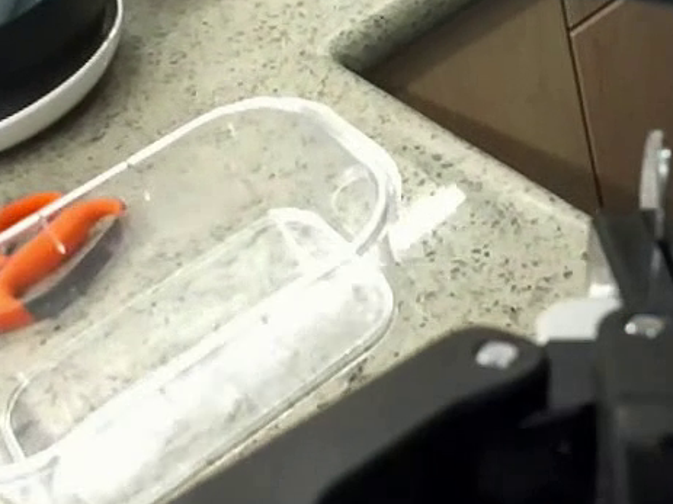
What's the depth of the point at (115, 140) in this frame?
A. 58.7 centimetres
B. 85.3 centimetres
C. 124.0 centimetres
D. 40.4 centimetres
A.
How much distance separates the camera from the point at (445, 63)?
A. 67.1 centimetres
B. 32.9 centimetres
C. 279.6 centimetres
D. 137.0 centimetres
A.
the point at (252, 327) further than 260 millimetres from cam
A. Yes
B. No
A.
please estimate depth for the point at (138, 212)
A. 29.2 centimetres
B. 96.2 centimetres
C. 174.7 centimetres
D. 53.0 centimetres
D.
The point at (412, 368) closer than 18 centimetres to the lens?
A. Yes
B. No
A.
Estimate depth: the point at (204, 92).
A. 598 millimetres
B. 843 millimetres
A.
